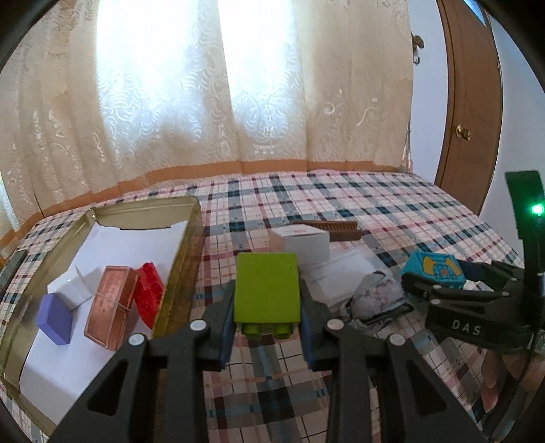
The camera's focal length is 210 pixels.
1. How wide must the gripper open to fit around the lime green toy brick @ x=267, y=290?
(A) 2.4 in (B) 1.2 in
B
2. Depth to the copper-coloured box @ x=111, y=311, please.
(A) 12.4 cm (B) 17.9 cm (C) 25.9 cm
A
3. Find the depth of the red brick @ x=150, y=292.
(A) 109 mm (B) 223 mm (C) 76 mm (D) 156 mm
D
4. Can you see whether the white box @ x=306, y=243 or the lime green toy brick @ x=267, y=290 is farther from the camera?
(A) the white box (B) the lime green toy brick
A
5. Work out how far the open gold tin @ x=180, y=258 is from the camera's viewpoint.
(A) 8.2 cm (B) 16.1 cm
B
